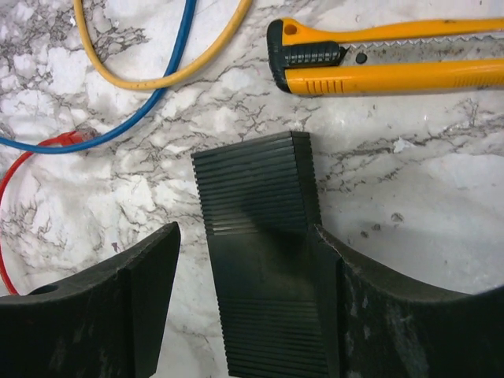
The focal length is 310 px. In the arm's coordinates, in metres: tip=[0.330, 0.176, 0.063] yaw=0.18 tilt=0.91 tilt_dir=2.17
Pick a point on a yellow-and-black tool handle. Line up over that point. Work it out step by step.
Yellow-and-black tool handle: pixel (305, 54)
Going straight down, the gripper lands at: (262, 224)
Error right in the image ≈ 0.024 m
Error up in the image ≈ 0.086 m
Image right, in the arm's axes = (cos(yaw), sin(yaw)) = (cos(0.18), sin(0.18)) = (0.984, 0.179)
Image up, in the arm's axes = (-sin(yaw), cos(yaw)) = (-0.179, 0.984)
Move = error right × image right + error up × image up = 0.024 × (0.984, 0.179) + 0.086 × (-0.179, 0.984) = (0.008, 0.089) m
Goal = tip + move = (0.330, 0.176) + (0.008, 0.089) = (0.338, 0.265) m
Length of the move = √(0.008² + 0.089²) = 0.089 m
Lined up to begin with (within 0.02 m)? 0.089 ≥ 0.02, so no
